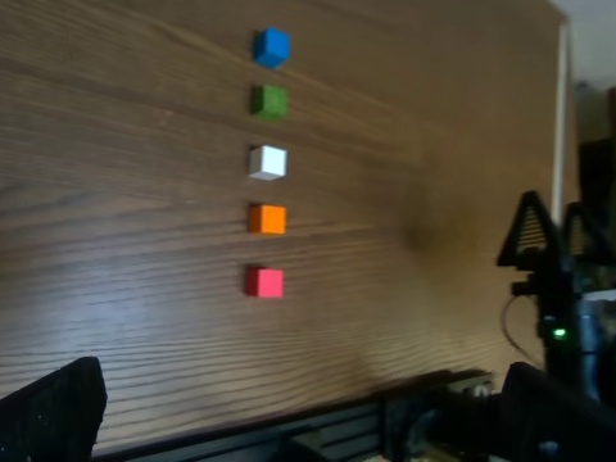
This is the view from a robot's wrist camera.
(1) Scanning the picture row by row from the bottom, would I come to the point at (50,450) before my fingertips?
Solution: Yes.
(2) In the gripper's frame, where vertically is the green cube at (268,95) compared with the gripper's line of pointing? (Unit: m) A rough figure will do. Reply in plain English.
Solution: Estimate: 0.01 m up.
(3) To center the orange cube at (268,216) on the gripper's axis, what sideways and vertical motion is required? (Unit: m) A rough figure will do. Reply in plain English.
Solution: Move the gripper 0.05 m to the left and 0.09 m down.
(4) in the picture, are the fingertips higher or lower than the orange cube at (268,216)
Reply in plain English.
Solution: In the picture, the fingertips appear lower than the orange cube at (268,216).
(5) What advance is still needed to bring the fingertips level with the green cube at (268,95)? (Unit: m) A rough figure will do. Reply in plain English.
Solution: Looks like 0.36 m.
